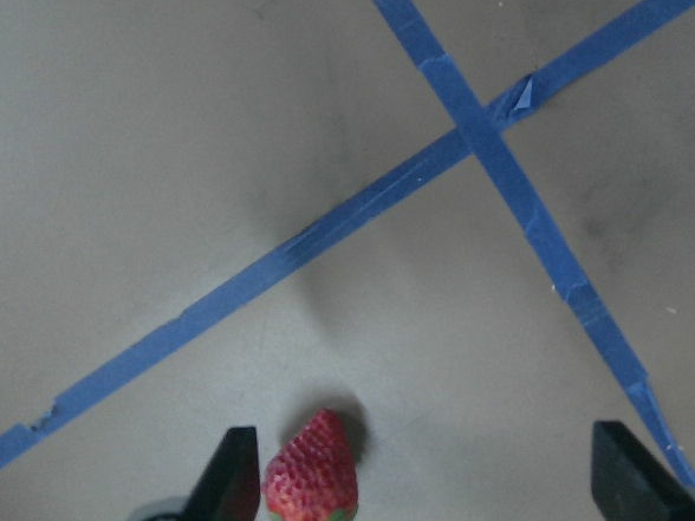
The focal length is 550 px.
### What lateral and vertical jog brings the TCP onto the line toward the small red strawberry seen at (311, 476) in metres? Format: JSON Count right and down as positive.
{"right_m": -0.033, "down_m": 0.015}

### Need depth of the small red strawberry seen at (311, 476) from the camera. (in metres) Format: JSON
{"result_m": 0.167}

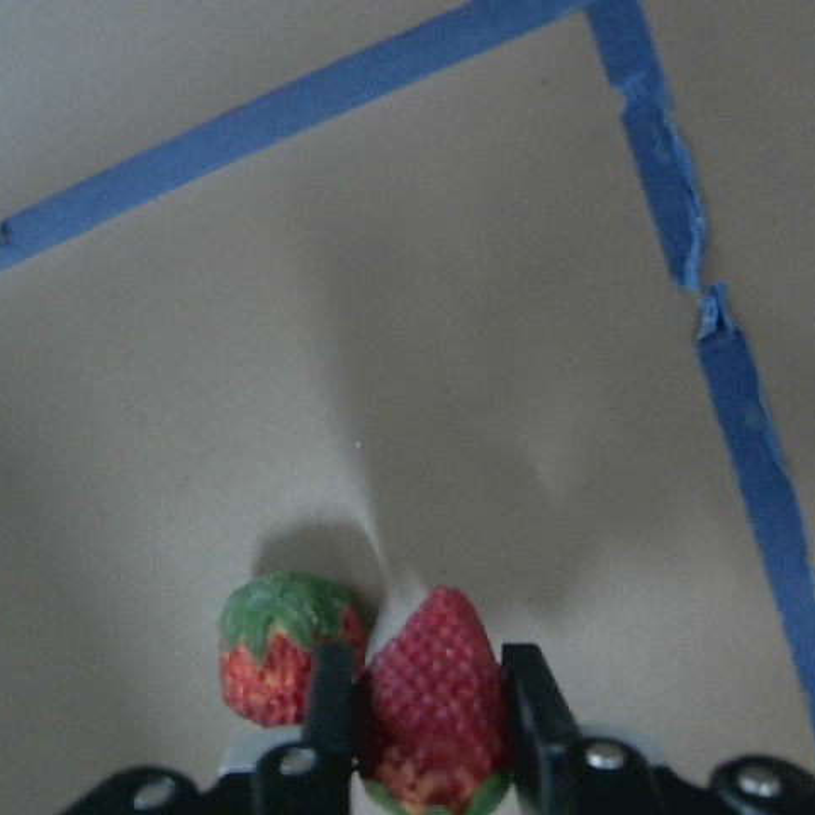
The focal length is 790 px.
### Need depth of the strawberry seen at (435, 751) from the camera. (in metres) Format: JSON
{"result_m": 0.125}

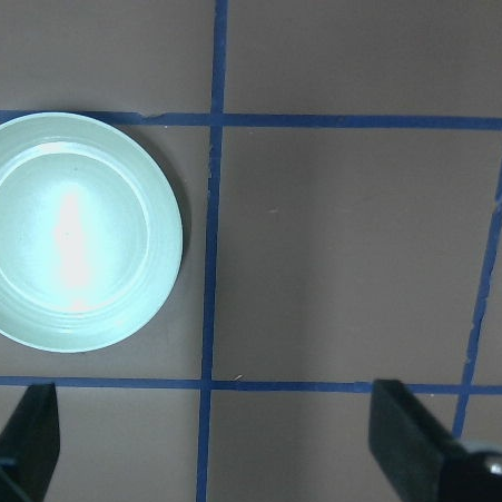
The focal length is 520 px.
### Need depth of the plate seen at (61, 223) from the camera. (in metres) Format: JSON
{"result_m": 0.438}

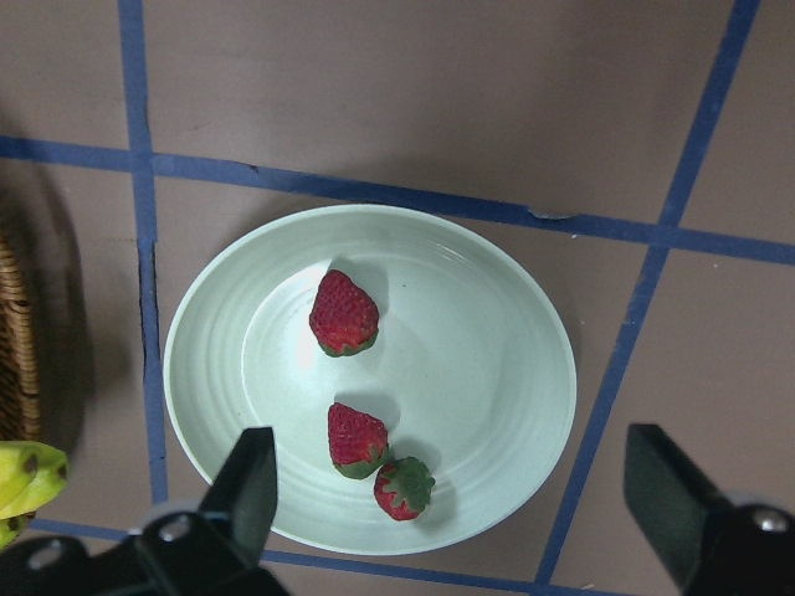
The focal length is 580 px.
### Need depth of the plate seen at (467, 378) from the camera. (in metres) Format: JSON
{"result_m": 0.294}

